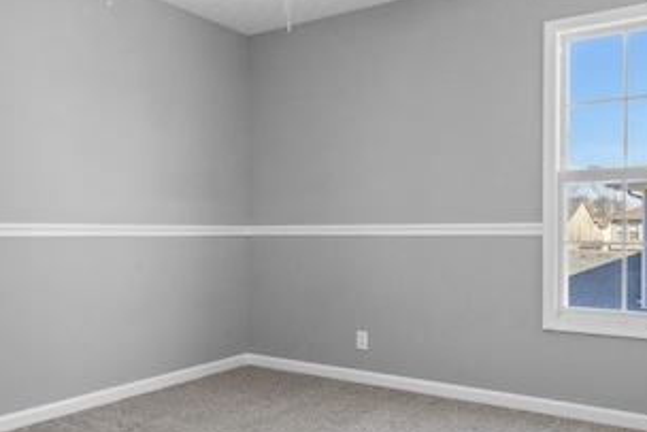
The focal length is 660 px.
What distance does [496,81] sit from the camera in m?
4.11

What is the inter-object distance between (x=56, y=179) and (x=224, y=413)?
1.58m

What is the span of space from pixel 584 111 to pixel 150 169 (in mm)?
2490

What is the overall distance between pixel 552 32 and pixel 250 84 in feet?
6.63

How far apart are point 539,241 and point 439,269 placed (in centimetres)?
58

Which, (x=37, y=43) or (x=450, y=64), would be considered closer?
(x=37, y=43)

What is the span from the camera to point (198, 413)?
352 centimetres

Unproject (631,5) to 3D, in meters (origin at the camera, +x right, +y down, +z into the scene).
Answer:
(1.52, -1.07, 3.80)

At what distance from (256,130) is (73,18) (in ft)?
5.73

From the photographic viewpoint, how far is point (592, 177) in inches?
155

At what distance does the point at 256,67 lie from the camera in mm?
4919

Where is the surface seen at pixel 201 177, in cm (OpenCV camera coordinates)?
(-85, -26, 447)

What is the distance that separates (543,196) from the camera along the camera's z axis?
13.1 ft

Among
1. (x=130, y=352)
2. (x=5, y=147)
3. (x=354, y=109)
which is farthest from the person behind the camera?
(x=354, y=109)

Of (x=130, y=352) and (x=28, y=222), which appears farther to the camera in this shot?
(x=130, y=352)

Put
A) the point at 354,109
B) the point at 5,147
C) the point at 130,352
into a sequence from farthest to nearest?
the point at 354,109 > the point at 130,352 > the point at 5,147

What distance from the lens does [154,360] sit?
4011 millimetres

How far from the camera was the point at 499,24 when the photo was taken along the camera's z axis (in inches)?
162

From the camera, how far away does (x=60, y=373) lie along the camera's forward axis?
10.9 feet

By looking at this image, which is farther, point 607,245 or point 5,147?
point 607,245

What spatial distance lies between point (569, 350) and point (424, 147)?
141 centimetres

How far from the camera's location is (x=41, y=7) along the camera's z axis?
3.28 metres

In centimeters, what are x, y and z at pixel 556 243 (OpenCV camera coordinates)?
(123, 16, 396)
